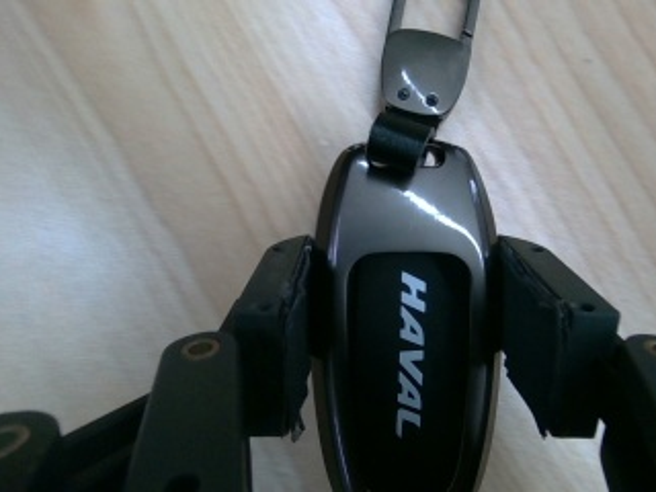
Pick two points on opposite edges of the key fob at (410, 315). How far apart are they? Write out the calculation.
Actual size ≈ 3.2 cm
Edge pixels: (316, 315), (486, 315)
Size in the image = 486 − 316 = 170 px
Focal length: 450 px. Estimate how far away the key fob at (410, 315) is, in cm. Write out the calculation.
Depth = focal length × actual size / size in the image = 450 × 3.2 / 170 = 8.5 cm
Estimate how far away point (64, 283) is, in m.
0.11
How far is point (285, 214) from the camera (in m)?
0.11
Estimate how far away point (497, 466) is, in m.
0.11
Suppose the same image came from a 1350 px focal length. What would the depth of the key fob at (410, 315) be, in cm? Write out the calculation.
Depth = focal length × actual size / size in the image = 1350 × 3.2 / 170 = 25.4 cm
